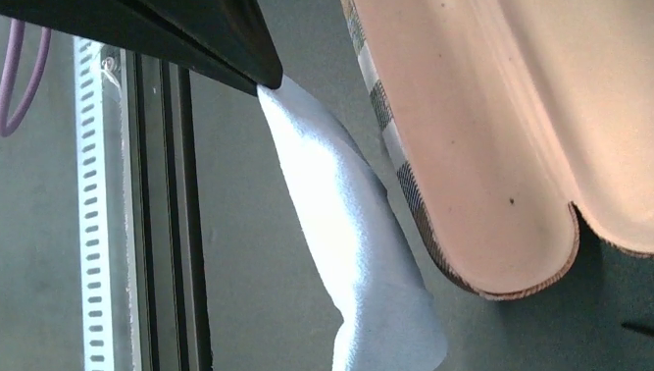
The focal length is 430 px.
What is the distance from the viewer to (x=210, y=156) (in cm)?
27.0

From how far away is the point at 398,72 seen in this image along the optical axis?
0.17 metres

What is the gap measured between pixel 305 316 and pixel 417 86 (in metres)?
0.13

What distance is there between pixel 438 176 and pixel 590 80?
64 mm

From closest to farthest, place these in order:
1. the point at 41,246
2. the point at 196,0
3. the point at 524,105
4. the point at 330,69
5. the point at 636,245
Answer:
the point at 196,0 → the point at 636,245 → the point at 524,105 → the point at 330,69 → the point at 41,246

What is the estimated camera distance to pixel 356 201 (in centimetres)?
11.8

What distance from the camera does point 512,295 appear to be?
0.460 feet

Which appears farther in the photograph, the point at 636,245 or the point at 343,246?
the point at 636,245

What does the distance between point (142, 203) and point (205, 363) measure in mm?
122

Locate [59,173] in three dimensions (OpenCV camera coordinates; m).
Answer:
(-0.231, -0.010, 0.361)

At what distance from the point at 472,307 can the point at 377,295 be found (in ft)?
0.30

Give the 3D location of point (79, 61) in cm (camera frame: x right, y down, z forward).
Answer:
(-20.9, -10.5, 35.8)

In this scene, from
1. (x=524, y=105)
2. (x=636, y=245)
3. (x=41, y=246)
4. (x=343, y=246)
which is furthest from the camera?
(x=41, y=246)

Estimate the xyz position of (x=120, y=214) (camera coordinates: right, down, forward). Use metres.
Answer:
(-0.154, 0.022, 0.311)

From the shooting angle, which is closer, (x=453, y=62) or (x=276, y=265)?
(x=453, y=62)

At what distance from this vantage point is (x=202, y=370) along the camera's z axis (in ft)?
0.85

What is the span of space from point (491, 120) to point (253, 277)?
0.15 metres

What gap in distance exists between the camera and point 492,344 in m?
0.17

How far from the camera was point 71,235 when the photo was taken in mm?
343

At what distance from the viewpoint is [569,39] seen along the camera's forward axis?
15.9 centimetres

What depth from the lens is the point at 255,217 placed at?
0.25 metres

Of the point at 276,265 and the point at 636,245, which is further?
the point at 276,265

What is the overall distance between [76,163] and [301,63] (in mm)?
227
